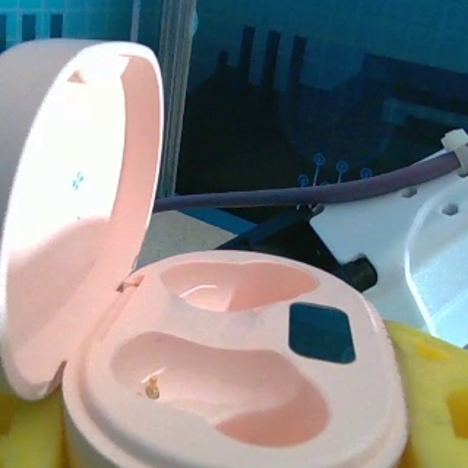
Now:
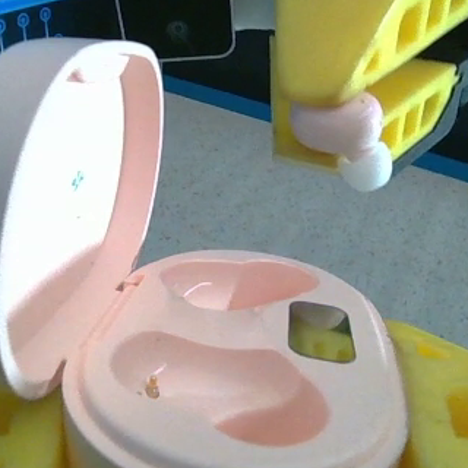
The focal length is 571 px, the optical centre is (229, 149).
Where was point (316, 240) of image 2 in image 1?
hidden
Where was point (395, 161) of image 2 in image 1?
hidden
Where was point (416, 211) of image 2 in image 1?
hidden
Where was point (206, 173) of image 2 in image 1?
hidden
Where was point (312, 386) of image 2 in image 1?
on the gripper
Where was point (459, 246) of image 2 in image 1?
hidden
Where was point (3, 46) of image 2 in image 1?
hidden
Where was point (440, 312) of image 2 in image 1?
hidden
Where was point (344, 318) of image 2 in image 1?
on the gripper
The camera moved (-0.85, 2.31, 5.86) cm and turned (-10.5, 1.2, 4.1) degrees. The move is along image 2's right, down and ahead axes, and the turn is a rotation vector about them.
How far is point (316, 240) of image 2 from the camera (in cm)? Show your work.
Same point in image 1: hidden, so can't triangulate
Depth ~ 55.7 cm
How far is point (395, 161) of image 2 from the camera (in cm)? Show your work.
Same point in image 1: hidden, so can't triangulate
Depth ~ 15.8 cm
